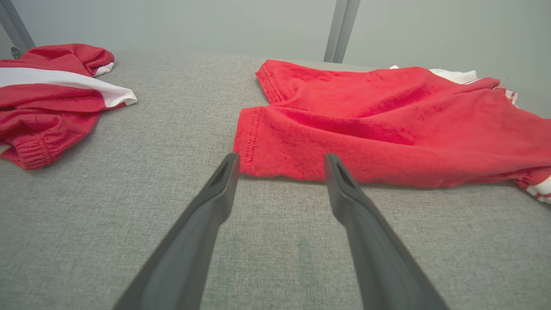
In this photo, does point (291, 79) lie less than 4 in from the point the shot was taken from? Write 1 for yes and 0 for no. 0
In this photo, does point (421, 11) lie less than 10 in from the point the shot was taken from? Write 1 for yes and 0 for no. 0
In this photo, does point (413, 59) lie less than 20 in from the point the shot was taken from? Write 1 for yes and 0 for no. 0
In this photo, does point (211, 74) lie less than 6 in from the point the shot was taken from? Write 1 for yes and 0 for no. 0
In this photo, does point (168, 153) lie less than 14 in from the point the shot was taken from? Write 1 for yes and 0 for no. 1
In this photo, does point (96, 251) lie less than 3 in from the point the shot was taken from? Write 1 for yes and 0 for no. 0
